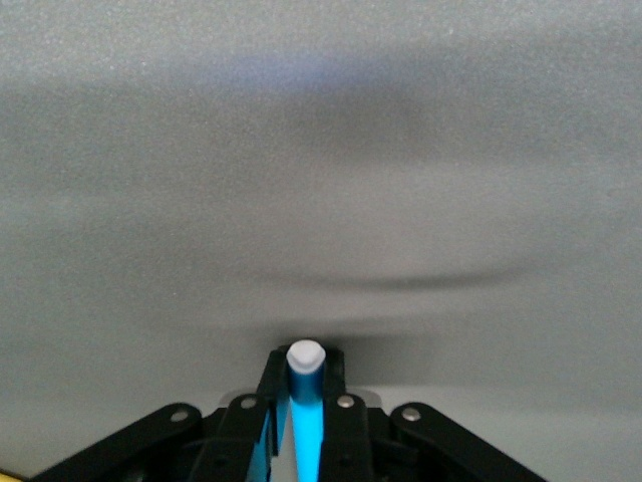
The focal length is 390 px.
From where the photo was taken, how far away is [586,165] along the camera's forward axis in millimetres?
114

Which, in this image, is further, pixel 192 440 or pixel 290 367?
pixel 290 367

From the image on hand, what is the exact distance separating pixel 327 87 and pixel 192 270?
0.08 meters

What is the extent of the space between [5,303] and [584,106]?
0.21 meters

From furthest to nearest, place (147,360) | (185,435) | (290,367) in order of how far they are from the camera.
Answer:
(147,360)
(290,367)
(185,435)

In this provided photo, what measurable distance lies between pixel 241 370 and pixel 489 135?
129mm

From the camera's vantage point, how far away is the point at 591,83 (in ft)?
0.34

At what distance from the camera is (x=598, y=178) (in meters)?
0.12

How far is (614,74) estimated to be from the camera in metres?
0.10

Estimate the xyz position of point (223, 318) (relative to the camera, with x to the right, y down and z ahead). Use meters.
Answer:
(-0.039, 0.030, 0.150)

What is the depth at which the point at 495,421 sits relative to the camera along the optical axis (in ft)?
0.56

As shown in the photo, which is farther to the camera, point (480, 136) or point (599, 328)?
point (599, 328)

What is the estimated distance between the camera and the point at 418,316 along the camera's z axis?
14.4 cm

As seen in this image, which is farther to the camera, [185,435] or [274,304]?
[274,304]

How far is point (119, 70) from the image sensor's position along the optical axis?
10.9 cm

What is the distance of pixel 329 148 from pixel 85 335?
0.13 m

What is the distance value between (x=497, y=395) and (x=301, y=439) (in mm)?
83

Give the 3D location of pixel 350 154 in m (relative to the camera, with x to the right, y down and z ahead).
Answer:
(0.008, -0.027, 0.117)

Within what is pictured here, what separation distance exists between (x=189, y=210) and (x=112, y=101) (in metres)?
0.04

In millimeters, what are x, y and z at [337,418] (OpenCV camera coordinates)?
(4, 50, 111)

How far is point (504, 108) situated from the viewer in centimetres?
10.8

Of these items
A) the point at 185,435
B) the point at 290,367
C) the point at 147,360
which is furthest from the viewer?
the point at 147,360

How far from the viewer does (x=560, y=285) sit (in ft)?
0.44
